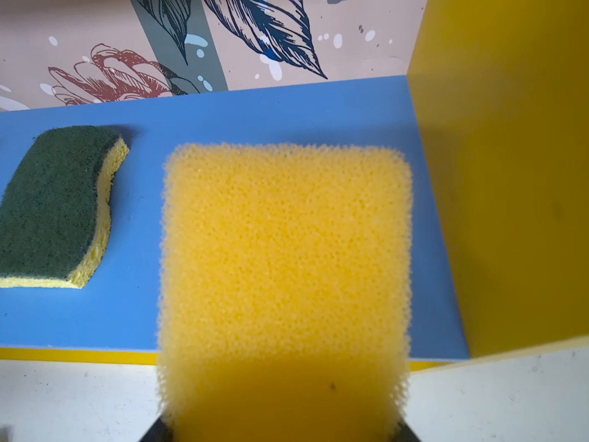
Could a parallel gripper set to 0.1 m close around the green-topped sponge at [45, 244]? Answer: Yes
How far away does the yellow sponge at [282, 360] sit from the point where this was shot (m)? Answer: Approximately 0.074 m.
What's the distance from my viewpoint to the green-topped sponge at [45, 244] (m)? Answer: I'd estimate 0.168 m.
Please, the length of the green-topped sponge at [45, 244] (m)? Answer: 0.112 m end to end.
